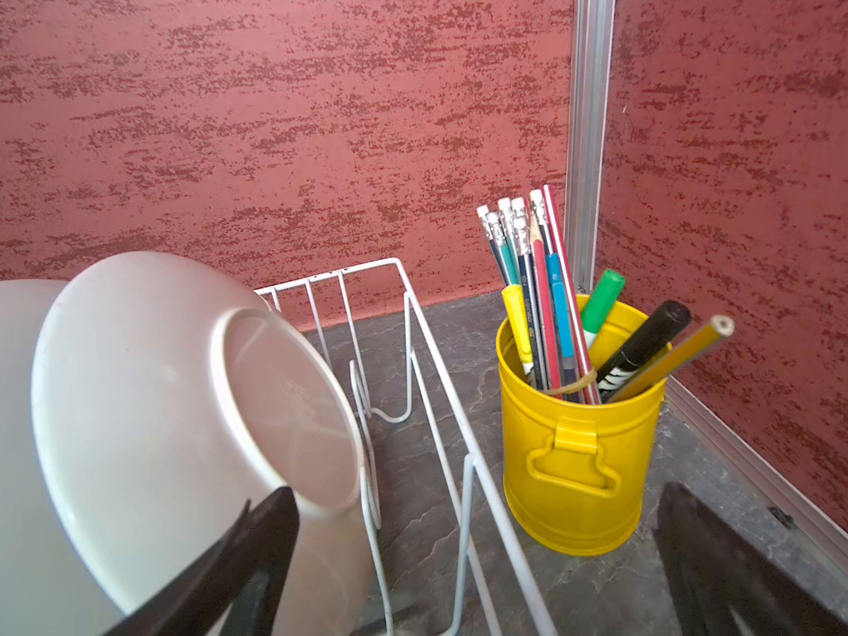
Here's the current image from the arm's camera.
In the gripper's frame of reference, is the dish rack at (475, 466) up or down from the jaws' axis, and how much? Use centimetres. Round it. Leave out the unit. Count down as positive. 3
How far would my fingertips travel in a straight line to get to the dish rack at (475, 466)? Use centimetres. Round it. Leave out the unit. 5
